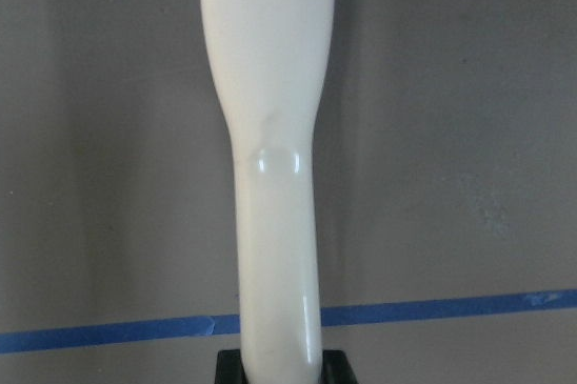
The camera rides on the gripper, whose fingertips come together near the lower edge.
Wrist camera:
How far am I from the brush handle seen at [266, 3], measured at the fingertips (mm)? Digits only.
120
